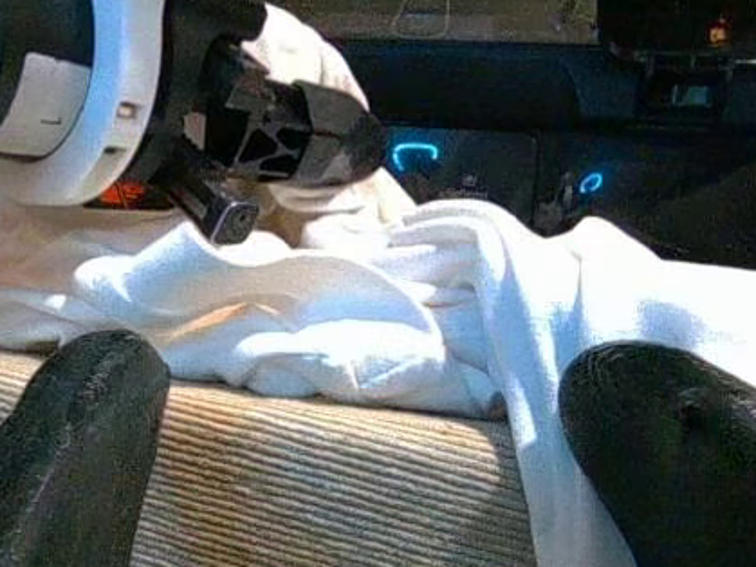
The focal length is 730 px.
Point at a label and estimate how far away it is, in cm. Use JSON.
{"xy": [55, 85], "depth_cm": 13.6}
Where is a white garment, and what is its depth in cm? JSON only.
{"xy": [435, 307], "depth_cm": 12.5}
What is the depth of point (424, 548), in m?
0.105
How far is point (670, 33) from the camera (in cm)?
41.3
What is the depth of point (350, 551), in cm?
10.9
